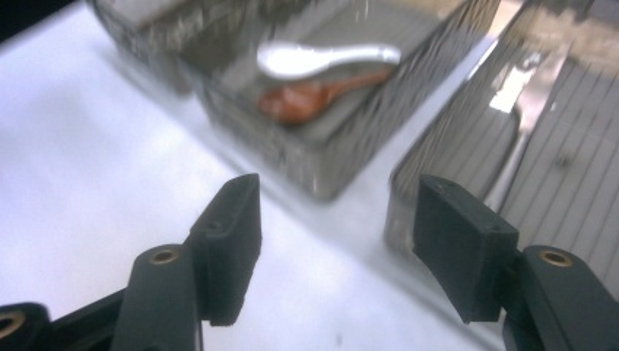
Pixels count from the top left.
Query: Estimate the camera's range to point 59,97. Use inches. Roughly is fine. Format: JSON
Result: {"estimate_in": 14}
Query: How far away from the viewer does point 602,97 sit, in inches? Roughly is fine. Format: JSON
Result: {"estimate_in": 10}
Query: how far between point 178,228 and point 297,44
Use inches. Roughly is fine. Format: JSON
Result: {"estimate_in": 9}
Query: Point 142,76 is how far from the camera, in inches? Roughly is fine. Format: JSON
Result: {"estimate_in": 14}
